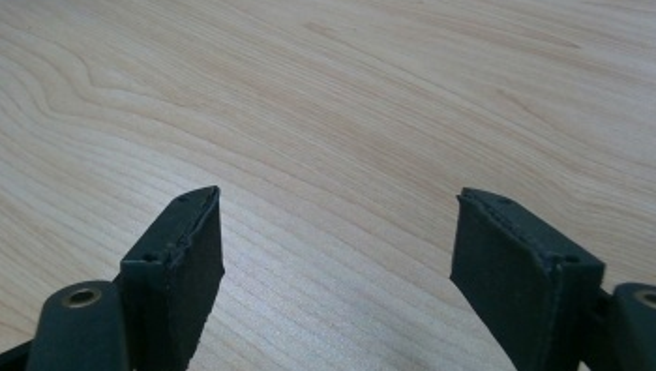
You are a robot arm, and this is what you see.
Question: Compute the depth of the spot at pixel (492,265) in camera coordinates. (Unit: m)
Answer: approx. 0.087 m

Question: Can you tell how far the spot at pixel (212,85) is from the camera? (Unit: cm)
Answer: approx. 21.5 cm

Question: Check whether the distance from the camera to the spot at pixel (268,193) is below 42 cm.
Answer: yes

